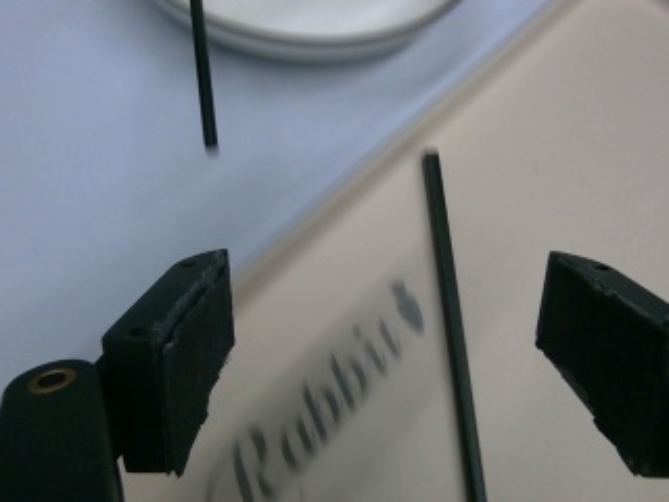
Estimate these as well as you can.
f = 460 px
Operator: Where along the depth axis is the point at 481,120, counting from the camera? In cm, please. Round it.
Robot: 21 cm.
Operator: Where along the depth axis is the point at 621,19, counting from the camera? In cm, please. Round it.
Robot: 25 cm.
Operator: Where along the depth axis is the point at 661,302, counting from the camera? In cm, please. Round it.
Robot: 7 cm.
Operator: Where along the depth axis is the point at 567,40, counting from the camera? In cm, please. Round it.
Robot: 24 cm.
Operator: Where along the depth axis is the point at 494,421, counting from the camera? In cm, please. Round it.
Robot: 16 cm.
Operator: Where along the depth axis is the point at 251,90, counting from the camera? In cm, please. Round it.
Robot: 21 cm.
